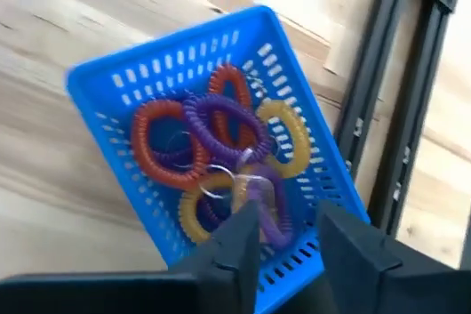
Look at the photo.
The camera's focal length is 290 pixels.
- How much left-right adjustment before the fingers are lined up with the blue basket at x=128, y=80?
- left: 0.08 m
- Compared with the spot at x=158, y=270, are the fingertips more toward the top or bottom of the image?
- top
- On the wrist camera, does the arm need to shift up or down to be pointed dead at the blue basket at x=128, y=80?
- up
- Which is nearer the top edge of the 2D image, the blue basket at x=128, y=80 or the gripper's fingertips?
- the blue basket at x=128, y=80
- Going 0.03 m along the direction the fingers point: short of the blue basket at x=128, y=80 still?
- yes
